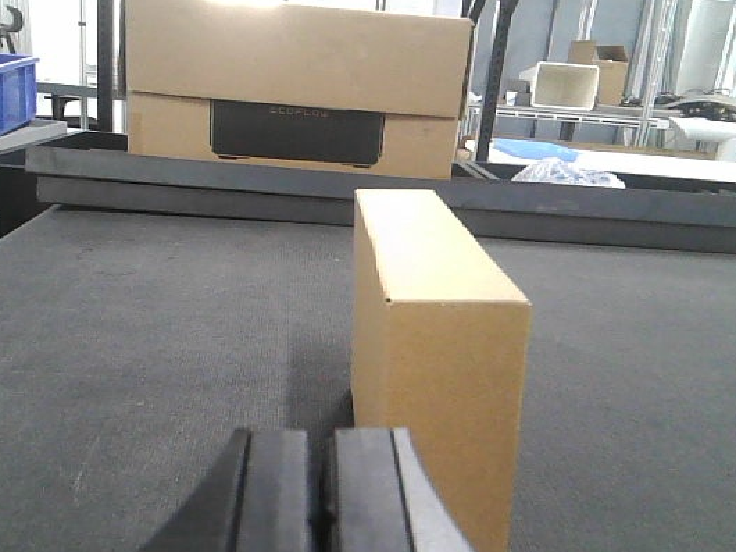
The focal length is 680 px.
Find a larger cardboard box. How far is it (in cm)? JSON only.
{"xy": [288, 85], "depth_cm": 94.8}
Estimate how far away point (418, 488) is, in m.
0.101
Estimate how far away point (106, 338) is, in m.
0.566
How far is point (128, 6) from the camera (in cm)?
91.2
